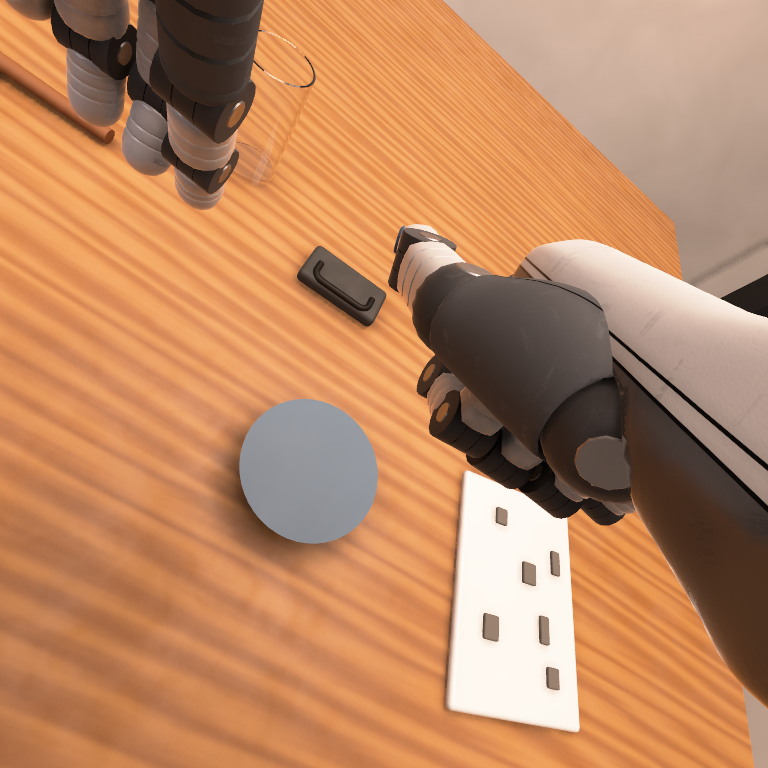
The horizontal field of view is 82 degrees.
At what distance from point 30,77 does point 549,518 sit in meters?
0.695

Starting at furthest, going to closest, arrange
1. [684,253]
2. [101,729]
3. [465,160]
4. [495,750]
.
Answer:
[684,253], [465,160], [495,750], [101,729]

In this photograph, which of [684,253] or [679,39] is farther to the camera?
[684,253]

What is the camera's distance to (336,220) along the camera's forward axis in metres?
0.560

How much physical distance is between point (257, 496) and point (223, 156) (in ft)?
0.821

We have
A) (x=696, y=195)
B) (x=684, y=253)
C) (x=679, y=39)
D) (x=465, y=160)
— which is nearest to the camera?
(x=465, y=160)

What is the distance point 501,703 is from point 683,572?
409mm

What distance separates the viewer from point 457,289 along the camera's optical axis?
0.133 metres

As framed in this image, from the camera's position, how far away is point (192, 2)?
9.9cm

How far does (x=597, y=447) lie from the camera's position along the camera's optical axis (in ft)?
0.304

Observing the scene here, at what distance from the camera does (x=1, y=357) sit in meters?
0.320

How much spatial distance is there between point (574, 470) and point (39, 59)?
0.619m

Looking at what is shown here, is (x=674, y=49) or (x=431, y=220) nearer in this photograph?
(x=431, y=220)

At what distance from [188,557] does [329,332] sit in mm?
256

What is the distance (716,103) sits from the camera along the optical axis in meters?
1.808

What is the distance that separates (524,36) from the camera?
6.044 feet

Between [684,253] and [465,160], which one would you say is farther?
[684,253]

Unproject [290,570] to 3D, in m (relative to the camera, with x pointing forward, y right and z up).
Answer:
(0.360, -0.077, -0.153)

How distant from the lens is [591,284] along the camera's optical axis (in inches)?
4.56

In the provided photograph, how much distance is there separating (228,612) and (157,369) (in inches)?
8.00

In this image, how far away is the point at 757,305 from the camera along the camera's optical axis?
1835 millimetres

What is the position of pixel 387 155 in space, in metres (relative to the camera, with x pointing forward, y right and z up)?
(0.679, 0.005, 0.354)

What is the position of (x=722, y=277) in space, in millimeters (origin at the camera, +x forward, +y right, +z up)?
(2244, 1733, 545)
